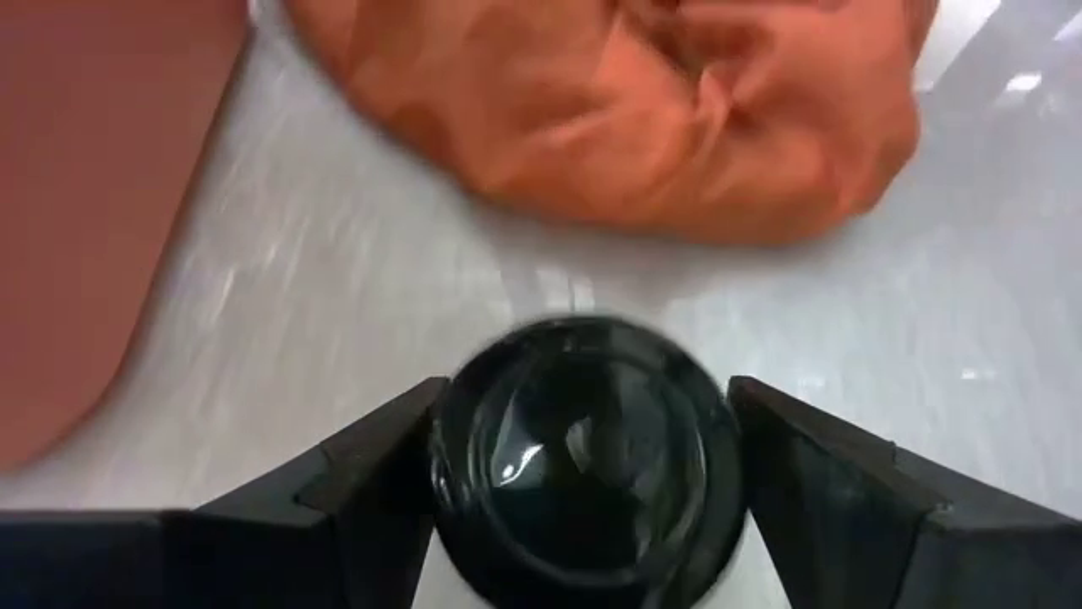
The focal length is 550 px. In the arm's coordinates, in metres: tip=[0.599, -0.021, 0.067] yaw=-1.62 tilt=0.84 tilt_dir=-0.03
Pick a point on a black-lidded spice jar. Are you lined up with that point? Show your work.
Black-lidded spice jar: pixel (584, 457)
Where the gripper would land if lowered straight down: (595, 405)
Error right in the image ≈ -0.004 m
Error up in the image ≈ -0.016 m
Image right, in the arm's axes = (cos(yaw), sin(yaw)) = (cos(-1.62), sin(-1.62)) = (-0.049, -0.999)
Image up, in the arm's axes = (-sin(yaw), cos(yaw)) = (0.999, -0.049)
Move = error right × image right + error up × image up = -0.004 × (-0.049, -0.999) + (-0.016) × (0.999, -0.049) = (-0.016, 0.005) m
Goal = tip + move = (0.599, -0.021) + (-0.016, 0.005) = (0.583, -0.016) m
Distance to move = √((-0.016)² + 0.005²) = 0.017 m
Lined up (within 0.02 m)? 0.017 < 0.02, so yes
